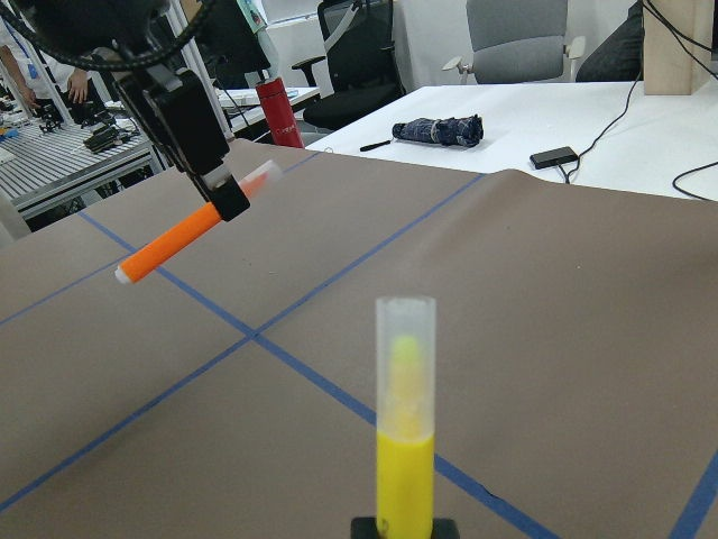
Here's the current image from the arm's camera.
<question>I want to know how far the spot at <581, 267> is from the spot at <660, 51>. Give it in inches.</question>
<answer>31 in</answer>
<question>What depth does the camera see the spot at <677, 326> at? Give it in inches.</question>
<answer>16 in</answer>
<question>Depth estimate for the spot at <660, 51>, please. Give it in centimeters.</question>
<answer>103 cm</answer>
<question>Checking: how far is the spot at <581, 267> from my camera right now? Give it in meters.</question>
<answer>0.49 m</answer>
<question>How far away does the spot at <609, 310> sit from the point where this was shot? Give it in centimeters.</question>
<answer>44 cm</answer>
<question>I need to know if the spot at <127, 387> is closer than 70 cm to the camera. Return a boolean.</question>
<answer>true</answer>
